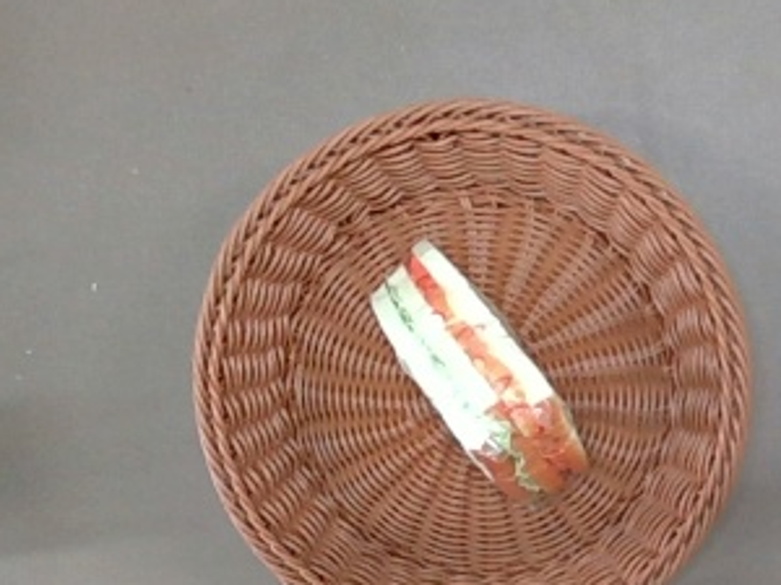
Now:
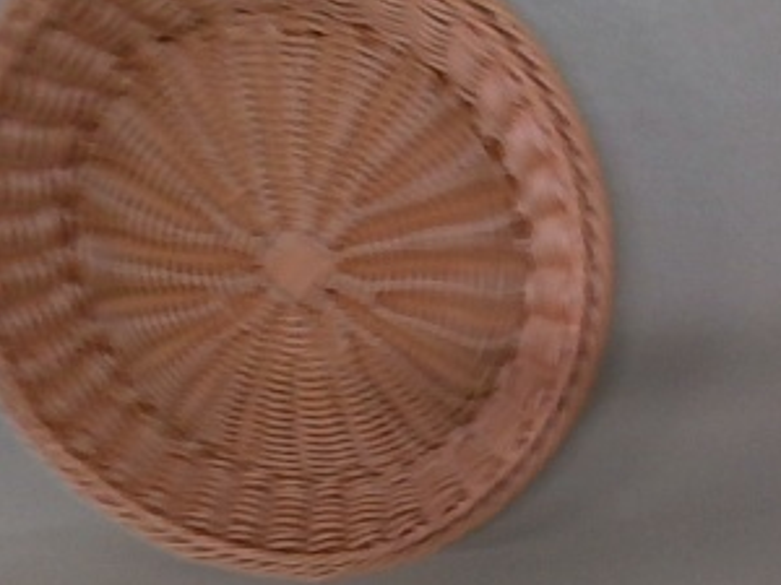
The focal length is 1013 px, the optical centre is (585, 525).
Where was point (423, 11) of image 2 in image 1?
[594, 186]
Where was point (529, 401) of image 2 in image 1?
[677, 501]
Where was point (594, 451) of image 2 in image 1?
[725, 545]
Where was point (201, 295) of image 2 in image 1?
[393, 417]
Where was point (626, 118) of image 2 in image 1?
[752, 265]
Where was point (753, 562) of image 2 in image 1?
out of view
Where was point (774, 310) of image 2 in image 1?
out of view
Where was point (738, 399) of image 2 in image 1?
out of view
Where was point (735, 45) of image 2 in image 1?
out of view
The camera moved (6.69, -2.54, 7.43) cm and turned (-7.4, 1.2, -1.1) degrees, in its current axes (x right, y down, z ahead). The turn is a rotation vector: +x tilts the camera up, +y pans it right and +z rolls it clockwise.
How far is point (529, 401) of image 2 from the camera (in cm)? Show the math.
Match in image 1: (677, 501)
Lens distortion: small
Corrected for the turn = (677, 501) rotated by (7.4, -1.2, 1.1) degrees = (658, 371)
Disparity in x = 658 − 529 = 129 px
Pixels from centre = 658 − 585 = 73 px
Depth = (focal length × move right − pixels from centre × move ahead) ÷ disparity = (1013 × 6.69 − 73 × 7.43) ÷ 129 = (6776.97 − 542.39) ÷ 129 = 6234.58 ÷ 129 = 48.3 cm
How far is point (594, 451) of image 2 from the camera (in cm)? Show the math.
Match in image 1: (725, 545)
Lens distortion: small
Corrected for the turn = (725, 545) rotated by (7.4, -1.2, 1.1) degrees = (705, 416)
Disparity in x = 705 − 594 = 111 px
Pixels from centre = 705 − 585 = 120 px
Depth = (focal length × move right − pixels from centre × move ahead) ÷ disparity = (1013 × 6.69 − 120 × 7.43) ÷ 111 = (6776.97 − 891.6) ÷ 111 = 5885.37 ÷ 111 = 53.0 cm
